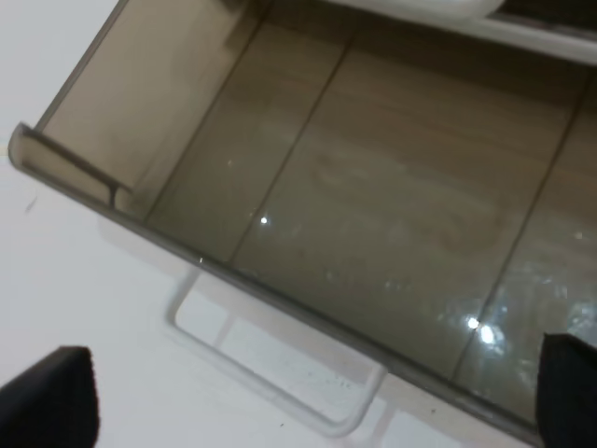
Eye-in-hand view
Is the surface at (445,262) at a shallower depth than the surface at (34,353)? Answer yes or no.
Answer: Yes
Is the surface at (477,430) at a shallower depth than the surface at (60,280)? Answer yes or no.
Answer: Yes
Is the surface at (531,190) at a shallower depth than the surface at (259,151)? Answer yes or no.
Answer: Yes
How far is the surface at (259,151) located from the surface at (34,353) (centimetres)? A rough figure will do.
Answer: 19 cm
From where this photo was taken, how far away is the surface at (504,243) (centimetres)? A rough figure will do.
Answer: 28 cm
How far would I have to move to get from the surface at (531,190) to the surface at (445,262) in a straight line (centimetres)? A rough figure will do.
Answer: 6 cm
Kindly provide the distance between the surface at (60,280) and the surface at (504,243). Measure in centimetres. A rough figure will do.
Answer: 27 cm
